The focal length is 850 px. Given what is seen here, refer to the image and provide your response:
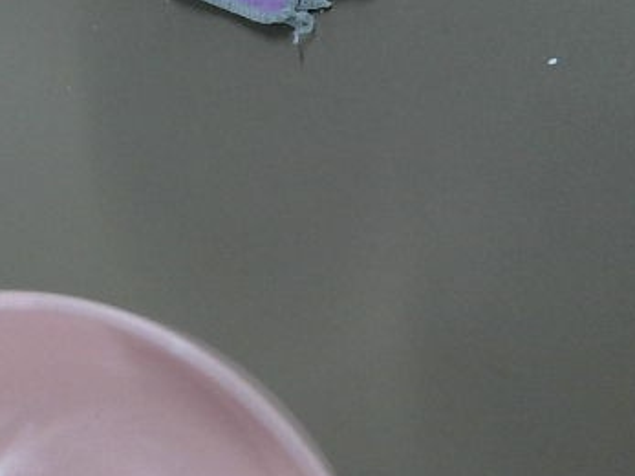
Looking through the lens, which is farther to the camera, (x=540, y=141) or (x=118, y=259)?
(x=118, y=259)

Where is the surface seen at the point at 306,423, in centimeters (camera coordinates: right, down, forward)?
(-0.5, 7.7, 35.6)

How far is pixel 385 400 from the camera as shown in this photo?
344 millimetres

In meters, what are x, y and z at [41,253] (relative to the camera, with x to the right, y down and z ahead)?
(-0.132, 0.007, 0.404)

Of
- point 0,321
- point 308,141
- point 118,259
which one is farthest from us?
point 118,259

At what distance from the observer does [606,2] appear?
312 millimetres

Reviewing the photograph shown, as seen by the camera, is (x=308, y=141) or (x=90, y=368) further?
(x=308, y=141)

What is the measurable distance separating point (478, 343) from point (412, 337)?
2.6 centimetres

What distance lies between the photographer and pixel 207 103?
14.64 inches

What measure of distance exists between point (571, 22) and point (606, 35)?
0.045 ft

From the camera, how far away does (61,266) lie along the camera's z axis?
400mm

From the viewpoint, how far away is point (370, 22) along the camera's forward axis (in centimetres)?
34.5

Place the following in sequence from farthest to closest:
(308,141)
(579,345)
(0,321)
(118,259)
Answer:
1. (118,259)
2. (308,141)
3. (579,345)
4. (0,321)

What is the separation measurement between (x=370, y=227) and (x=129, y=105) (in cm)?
12.9

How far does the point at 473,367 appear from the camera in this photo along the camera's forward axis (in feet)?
1.087

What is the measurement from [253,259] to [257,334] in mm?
32

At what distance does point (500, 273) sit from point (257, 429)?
159 mm

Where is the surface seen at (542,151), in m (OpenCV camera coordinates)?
(0.085, -0.033, 0.321)

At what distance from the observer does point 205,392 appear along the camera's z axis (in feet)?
0.651

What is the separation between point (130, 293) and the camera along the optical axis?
1.268 ft

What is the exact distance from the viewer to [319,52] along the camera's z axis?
1.158 ft

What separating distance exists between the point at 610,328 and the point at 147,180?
0.677ft

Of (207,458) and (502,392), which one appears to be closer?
(207,458)
